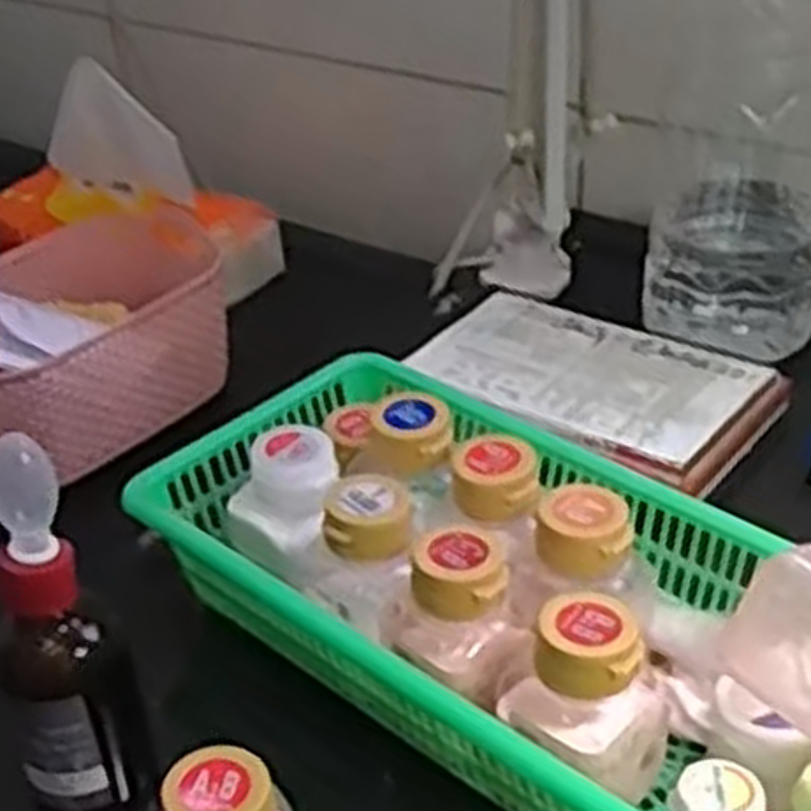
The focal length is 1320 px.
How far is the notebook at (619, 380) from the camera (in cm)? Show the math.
Opposite edges: (464, 314), (755, 442)
Actual span ≈ 14.2 cm
Span in the image = √((755 − 464)² + (442 − 314)²) = 318 px
Distance from the camera = focal length × actual span ÷ span in the image = 1320 × 14.2 ÷ 318 = 58.9 cm
